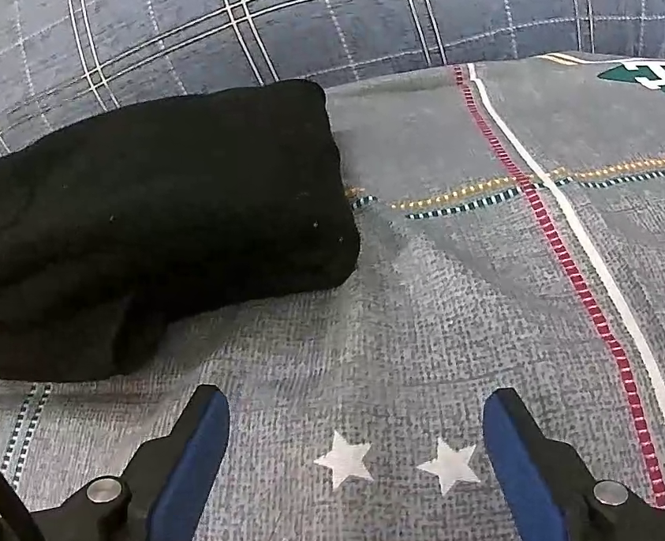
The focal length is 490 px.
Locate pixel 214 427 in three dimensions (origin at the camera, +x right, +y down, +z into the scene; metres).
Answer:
(-0.027, 0.035, 0.104)

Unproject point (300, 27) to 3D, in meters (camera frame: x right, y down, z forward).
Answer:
(-0.030, -0.214, 0.391)

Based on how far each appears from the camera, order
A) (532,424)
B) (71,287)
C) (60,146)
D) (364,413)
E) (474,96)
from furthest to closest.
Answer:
(474,96), (60,146), (71,287), (364,413), (532,424)

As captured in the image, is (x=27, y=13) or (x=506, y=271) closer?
(x=506, y=271)

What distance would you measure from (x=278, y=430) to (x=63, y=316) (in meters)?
0.10

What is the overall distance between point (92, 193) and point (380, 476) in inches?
5.85

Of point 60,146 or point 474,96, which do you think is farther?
point 474,96

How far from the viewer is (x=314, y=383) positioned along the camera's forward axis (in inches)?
5.99

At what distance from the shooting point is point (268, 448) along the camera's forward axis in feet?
0.46

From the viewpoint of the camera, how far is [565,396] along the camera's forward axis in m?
0.13

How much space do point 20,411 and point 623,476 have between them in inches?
8.76

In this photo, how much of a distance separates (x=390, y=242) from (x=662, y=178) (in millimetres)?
129

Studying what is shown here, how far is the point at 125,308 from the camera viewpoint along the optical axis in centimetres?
16.3

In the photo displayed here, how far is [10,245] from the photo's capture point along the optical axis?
16.6 centimetres

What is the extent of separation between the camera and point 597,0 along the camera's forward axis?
1.164 ft

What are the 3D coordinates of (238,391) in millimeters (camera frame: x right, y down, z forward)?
(-31, 40, 156)

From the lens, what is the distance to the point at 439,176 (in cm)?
22.2

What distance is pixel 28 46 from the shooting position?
0.39 meters

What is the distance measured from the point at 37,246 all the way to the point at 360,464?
141mm

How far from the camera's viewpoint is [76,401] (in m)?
0.17

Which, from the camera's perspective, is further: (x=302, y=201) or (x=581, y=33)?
(x=581, y=33)

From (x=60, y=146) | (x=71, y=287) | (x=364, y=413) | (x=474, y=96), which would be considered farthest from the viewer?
(x=474, y=96)

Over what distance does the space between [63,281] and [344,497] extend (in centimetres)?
12.5
